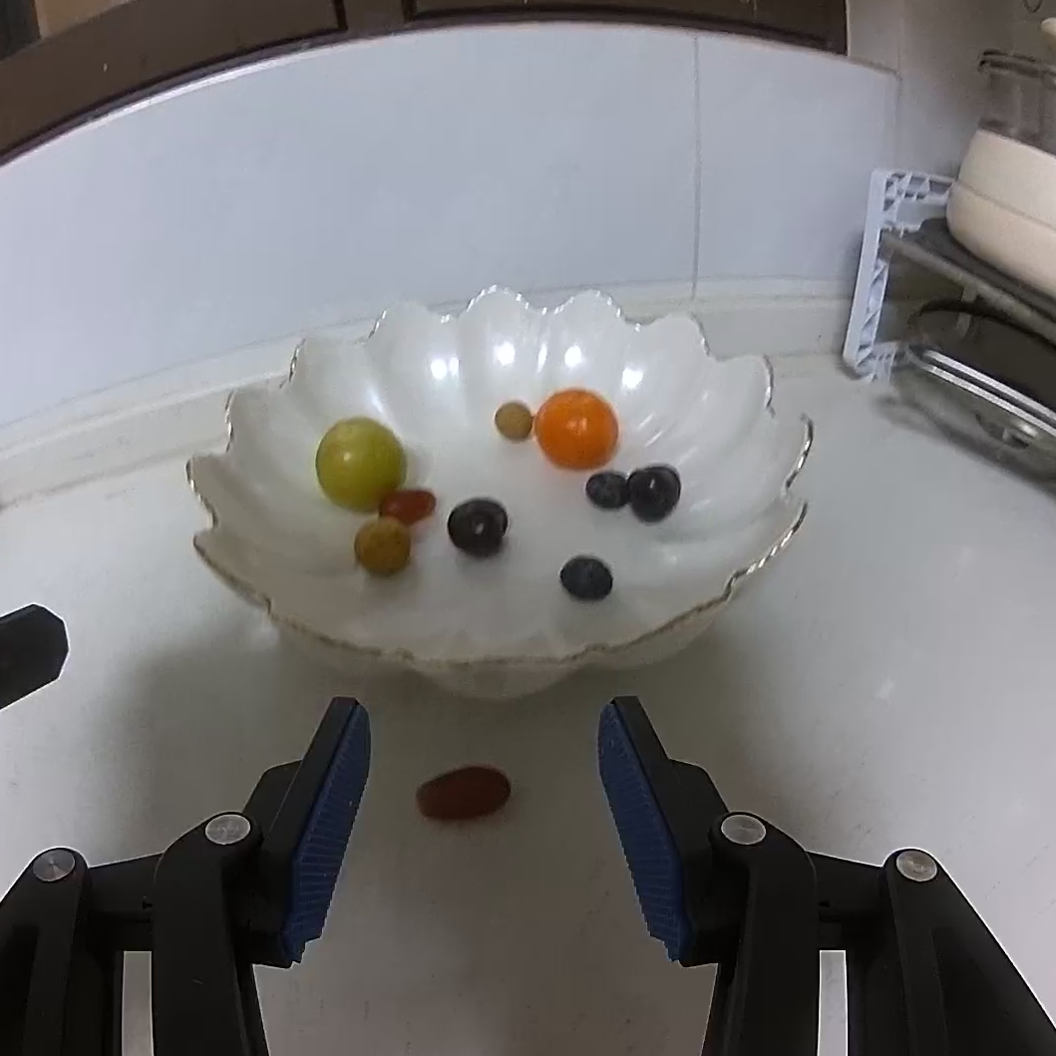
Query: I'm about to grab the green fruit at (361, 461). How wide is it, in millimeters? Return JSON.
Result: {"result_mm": 45}
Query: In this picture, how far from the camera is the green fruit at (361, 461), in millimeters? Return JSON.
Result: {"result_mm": 295}
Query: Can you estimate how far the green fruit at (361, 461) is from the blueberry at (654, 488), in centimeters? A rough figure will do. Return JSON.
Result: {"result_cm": 14}
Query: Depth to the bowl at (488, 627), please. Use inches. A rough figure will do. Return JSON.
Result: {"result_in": 10}
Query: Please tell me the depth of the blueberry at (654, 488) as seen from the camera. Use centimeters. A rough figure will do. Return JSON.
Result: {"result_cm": 28}
